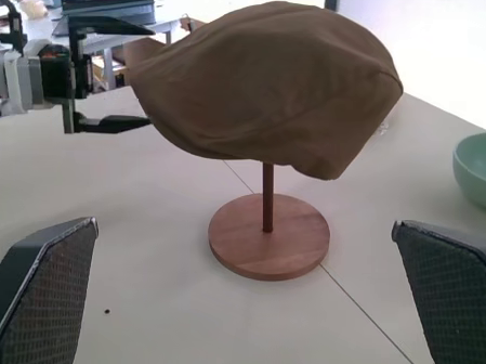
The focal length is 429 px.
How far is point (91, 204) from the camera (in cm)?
57.5
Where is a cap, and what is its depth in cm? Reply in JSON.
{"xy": [265, 82], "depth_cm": 33.6}
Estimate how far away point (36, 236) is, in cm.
8.2
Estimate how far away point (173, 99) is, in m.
0.355
